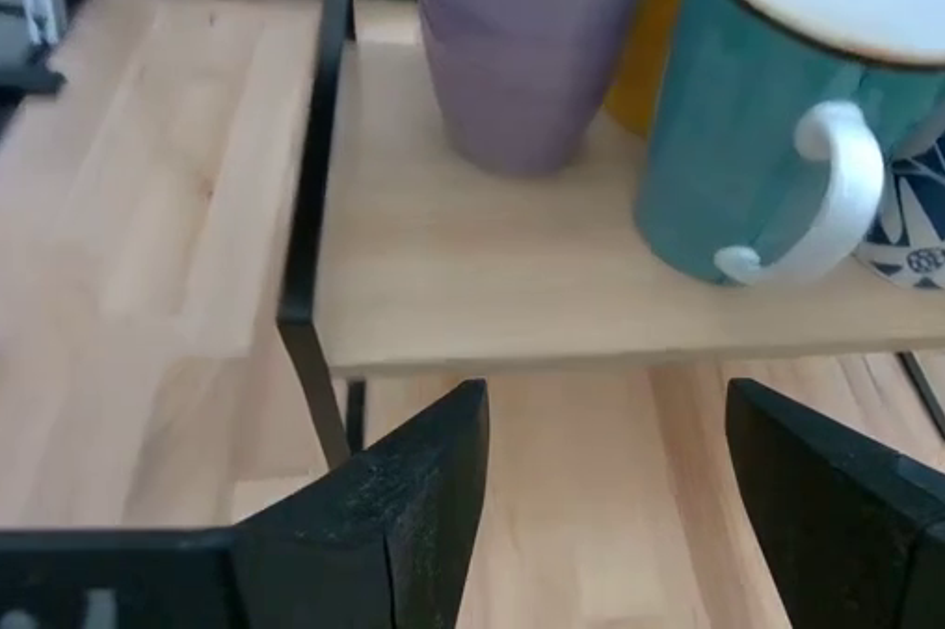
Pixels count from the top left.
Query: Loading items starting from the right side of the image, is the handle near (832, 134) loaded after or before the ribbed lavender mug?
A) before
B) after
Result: A
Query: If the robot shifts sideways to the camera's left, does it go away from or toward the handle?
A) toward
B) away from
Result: B
